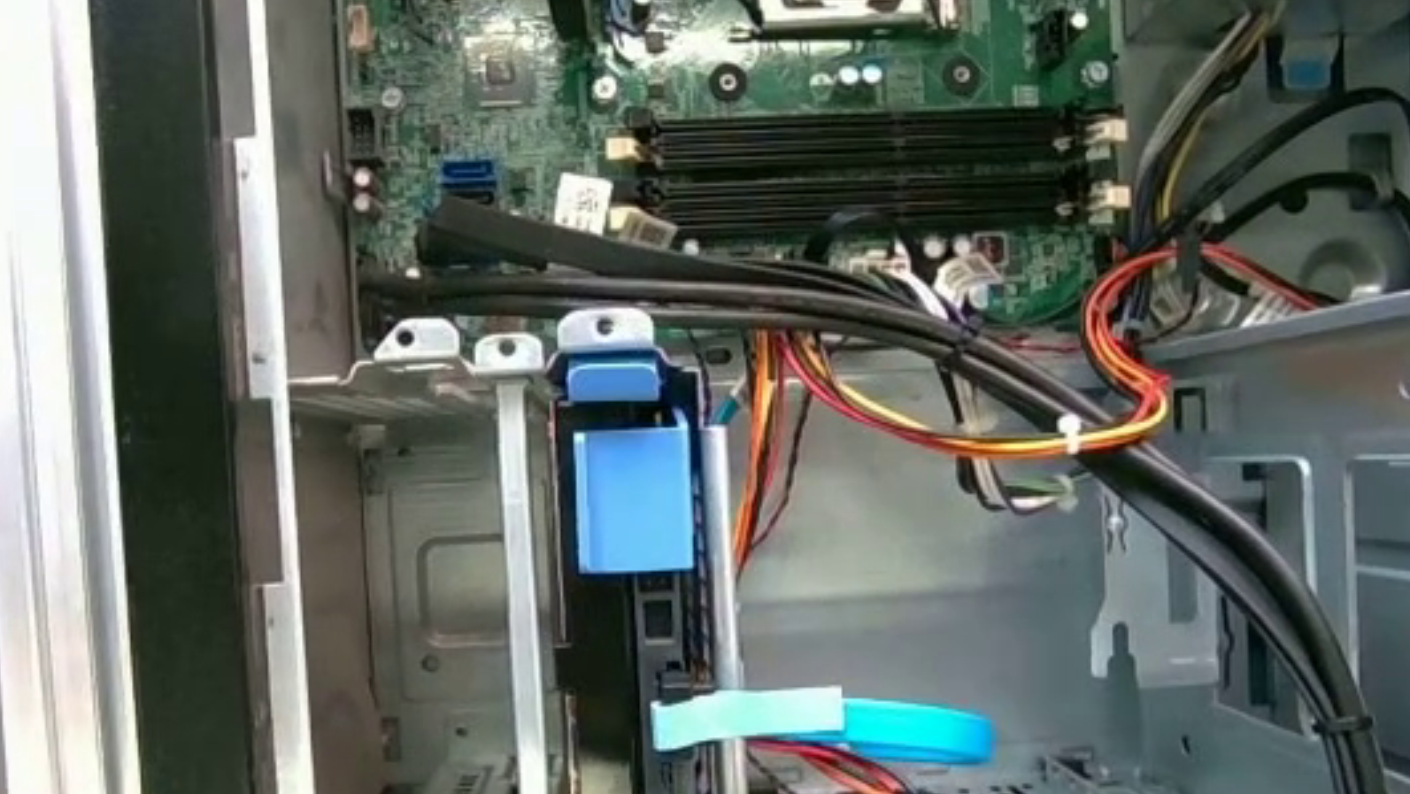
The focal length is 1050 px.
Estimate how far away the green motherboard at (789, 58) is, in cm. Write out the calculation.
Actual span ≈ 24.5 cm
Edges: (343, 58), (1111, 58)
Span in pixels = 1111 - 343 = 768 px
Depth = focal length × actual span / span in pixels = 1050 × 24.5 / 768 = 33.5 cm
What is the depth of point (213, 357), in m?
0.17
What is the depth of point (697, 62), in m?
0.33
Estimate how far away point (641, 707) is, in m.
0.20
